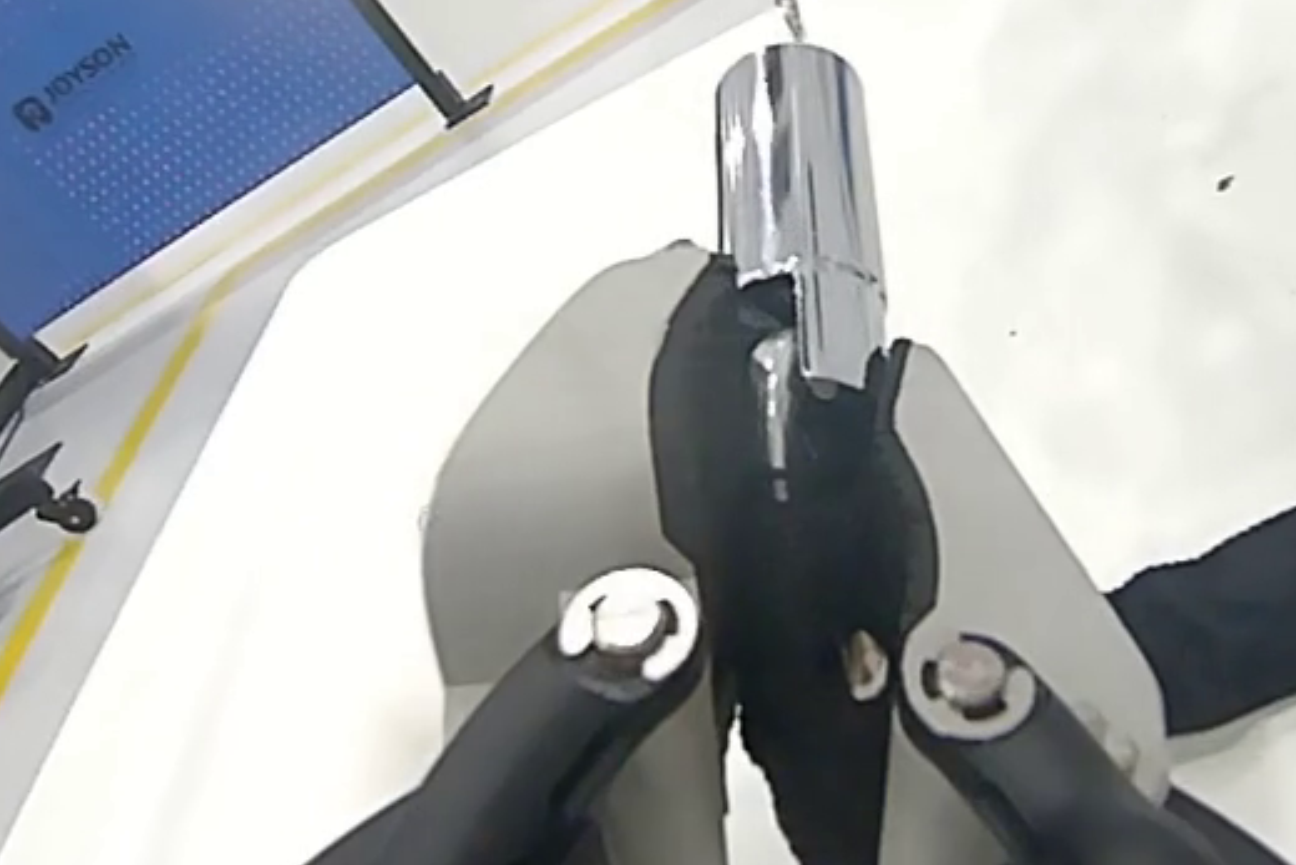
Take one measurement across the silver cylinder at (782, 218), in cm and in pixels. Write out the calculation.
True span ≈ 1.7 cm
Edges: (719, 226), (875, 208)
Apparent span = √((875 − 719)² + (226 − 208)²) = 157 px
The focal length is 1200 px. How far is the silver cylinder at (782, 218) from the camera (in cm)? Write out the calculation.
Distance from the camera = focal length × true span / apparent span = 1200 × 1.7 / 157 = 13.0 cm
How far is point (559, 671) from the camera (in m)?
0.087
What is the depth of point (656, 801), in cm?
8.9
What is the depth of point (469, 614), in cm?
9.8
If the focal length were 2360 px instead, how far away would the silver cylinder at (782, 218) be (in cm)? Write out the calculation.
Distance from the camera = focal length × true span / apparent span = 2360 × 1.7 / 157 = 25.6 cm
